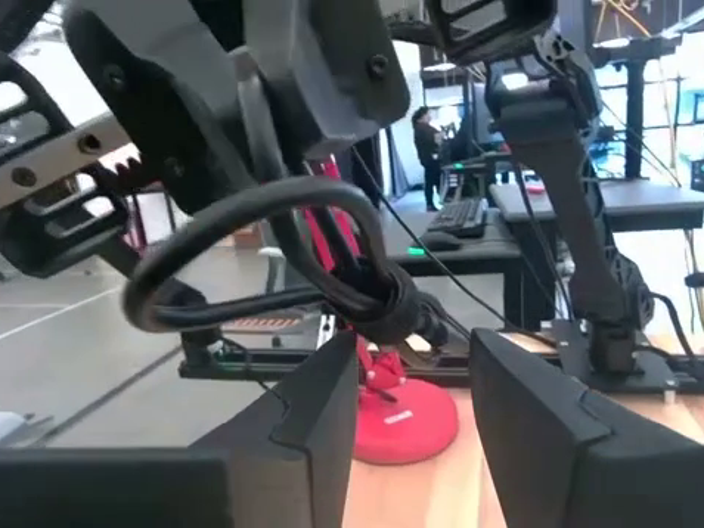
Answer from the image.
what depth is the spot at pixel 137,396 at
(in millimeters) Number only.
2541
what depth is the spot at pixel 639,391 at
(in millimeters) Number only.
562
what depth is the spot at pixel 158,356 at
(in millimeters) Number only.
3037
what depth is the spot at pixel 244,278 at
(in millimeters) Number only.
4017
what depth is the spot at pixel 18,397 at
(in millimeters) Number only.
2684
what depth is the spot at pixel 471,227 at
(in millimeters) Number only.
1212
